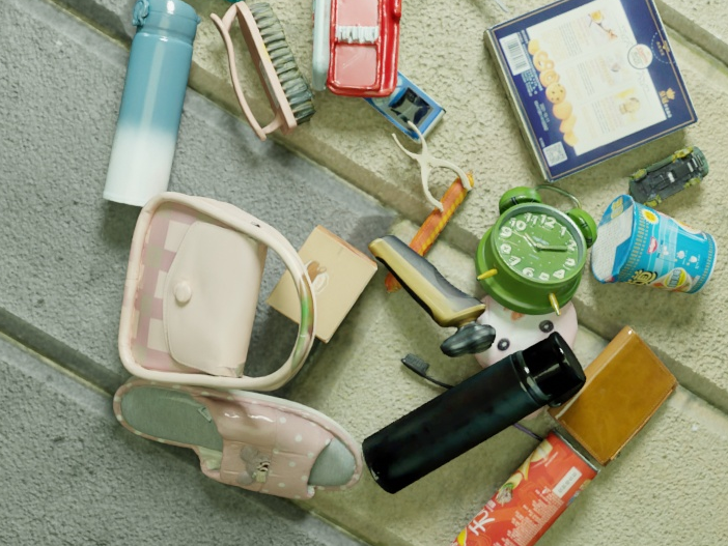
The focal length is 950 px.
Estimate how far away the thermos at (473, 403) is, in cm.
100.9
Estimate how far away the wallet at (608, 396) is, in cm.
105.3
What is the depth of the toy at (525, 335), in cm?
104.6
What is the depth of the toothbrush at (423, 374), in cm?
106.2
